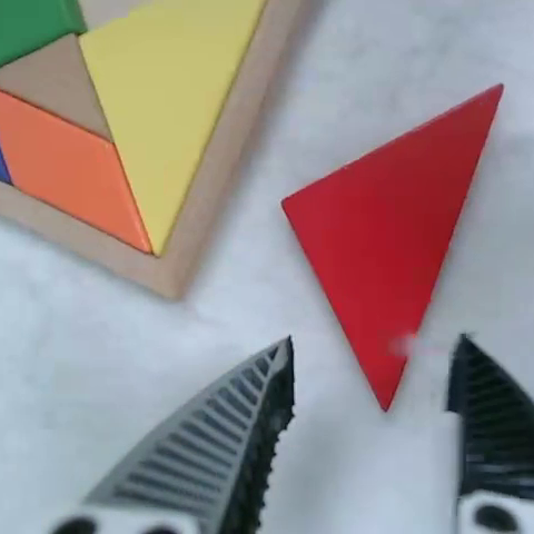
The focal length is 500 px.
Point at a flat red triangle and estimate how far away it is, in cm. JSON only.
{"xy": [396, 223], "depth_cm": 14.6}
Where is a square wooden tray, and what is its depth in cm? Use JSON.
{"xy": [215, 166], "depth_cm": 15.6}
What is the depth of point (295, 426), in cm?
15.8
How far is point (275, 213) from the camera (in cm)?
15.4
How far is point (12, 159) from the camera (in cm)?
16.1
